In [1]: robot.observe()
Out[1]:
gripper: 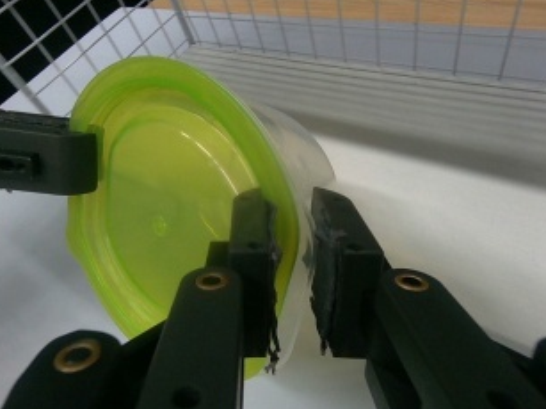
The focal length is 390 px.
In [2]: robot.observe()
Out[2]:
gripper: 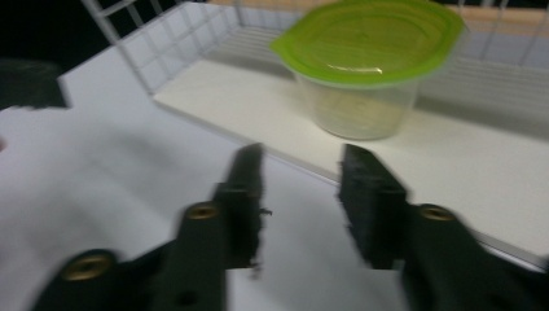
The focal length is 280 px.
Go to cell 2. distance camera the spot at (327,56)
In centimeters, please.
Maybe 17.0 cm.

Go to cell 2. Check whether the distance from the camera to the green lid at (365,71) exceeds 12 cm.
yes

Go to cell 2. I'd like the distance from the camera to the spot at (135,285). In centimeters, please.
Maybe 6.4 cm.

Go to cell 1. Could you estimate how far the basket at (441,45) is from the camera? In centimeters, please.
27.9 cm or so.

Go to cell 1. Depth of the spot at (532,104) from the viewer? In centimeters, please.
22.4 cm or so.

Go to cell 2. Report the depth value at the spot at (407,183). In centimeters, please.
Roughly 17.0 cm.

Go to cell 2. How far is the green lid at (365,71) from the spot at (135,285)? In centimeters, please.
I get 14.2 cm.

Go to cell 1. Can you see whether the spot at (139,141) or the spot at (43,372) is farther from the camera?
The more distant is the spot at (139,141).

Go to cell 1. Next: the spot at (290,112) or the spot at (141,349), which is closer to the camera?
The spot at (141,349) is closest.

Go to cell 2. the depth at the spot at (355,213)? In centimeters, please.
The depth is 8.4 cm.

